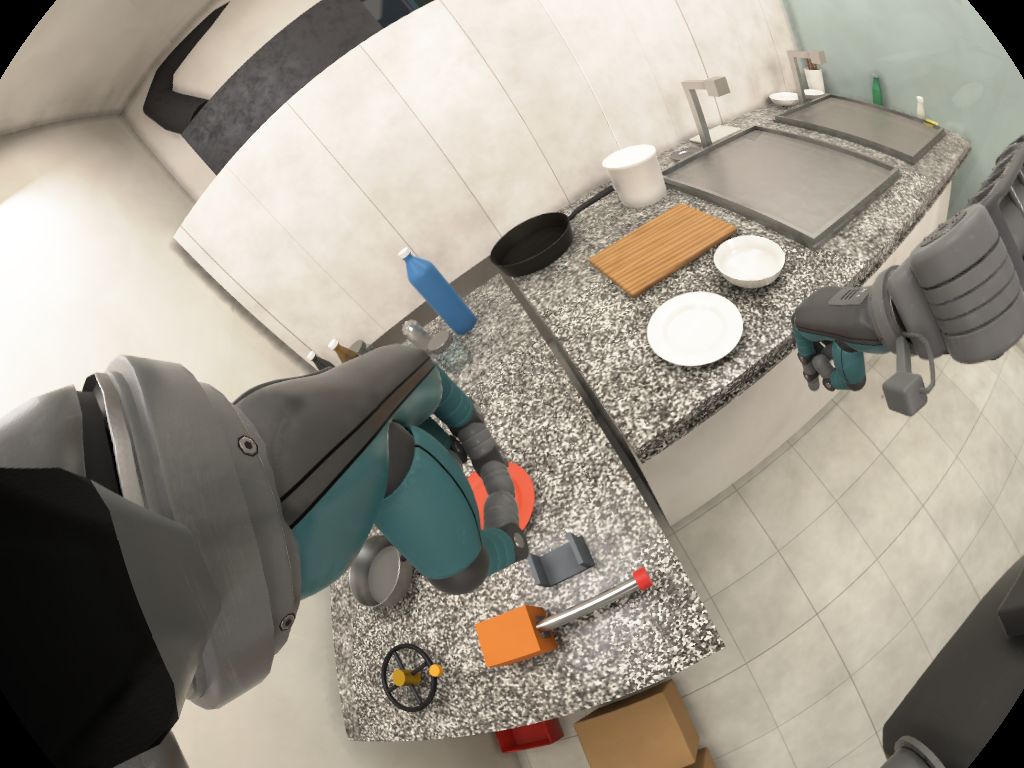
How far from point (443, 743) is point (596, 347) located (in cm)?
129.6

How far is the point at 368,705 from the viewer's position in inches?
20.86

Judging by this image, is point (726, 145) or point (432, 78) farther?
point (726, 145)

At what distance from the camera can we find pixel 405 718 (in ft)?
1.589

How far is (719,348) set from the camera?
1.914ft

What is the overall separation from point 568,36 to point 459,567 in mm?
1491

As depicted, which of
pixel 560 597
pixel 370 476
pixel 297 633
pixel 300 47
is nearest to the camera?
pixel 370 476

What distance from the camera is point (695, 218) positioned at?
0.824 meters

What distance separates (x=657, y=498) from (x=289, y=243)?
1495mm

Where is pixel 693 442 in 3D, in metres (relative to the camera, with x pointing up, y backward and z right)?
(-0.146, -0.811, 0.453)

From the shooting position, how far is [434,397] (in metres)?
0.121

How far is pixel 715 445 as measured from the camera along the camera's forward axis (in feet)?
2.857

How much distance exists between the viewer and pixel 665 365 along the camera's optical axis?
64.6cm

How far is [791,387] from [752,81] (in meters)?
1.506

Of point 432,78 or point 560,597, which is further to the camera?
point 432,78

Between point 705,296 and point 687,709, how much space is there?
1316mm

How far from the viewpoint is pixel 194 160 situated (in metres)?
0.944

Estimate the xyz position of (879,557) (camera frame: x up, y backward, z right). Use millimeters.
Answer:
(-612, -675, 1297)

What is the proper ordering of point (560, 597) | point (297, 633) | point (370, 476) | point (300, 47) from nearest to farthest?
1. point (370, 476)
2. point (560, 597)
3. point (297, 633)
4. point (300, 47)

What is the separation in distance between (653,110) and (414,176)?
98.5cm

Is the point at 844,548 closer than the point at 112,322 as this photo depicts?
No

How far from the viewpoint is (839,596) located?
2.310 feet

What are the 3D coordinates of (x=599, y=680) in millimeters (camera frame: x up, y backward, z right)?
(-461, -413, 136)
